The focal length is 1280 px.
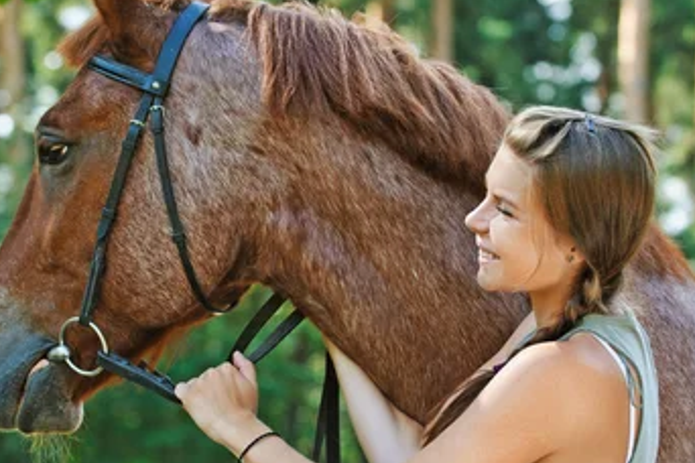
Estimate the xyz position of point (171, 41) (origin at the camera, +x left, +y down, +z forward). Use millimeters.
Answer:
(392, -423, 2870)

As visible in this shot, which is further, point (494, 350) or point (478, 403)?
point (494, 350)

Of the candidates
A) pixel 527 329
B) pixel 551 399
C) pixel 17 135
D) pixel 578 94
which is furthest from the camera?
pixel 578 94

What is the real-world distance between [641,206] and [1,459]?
46.5 ft

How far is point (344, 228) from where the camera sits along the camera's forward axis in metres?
2.82

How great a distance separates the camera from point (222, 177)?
9.19ft

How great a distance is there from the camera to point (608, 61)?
92.9 ft

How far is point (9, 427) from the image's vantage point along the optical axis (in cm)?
283

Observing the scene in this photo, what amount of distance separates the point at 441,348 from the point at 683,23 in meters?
25.1

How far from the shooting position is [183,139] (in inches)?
111

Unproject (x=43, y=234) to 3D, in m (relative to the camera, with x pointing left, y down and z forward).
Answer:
(0.69, 0.01, 2.89)

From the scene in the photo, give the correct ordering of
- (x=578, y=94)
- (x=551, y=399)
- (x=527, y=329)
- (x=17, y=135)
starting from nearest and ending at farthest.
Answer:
(x=551, y=399), (x=527, y=329), (x=17, y=135), (x=578, y=94)

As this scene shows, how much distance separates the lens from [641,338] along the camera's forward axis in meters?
2.30

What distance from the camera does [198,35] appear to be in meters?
2.91

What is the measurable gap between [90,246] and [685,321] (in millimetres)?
1373

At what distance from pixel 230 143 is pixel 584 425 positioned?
1070 millimetres

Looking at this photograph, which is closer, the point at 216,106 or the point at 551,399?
the point at 551,399

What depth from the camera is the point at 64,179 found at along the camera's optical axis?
2.89 meters

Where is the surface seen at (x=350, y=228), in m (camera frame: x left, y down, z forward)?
(-0.01, -0.01, 2.82)

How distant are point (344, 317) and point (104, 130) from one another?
2.24 feet

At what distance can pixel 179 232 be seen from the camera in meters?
2.78

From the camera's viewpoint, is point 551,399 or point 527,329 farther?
point 527,329

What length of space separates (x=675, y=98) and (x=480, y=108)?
26337 mm
